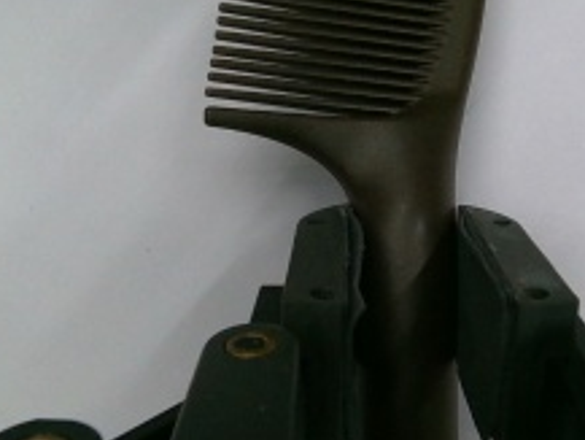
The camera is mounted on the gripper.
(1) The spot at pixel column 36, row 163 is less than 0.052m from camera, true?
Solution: No
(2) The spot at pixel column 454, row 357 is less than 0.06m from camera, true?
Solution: No
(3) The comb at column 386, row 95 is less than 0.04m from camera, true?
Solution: No
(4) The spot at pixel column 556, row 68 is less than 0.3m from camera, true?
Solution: Yes
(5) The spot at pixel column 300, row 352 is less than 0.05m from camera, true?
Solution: No
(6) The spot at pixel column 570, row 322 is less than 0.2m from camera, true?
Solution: Yes
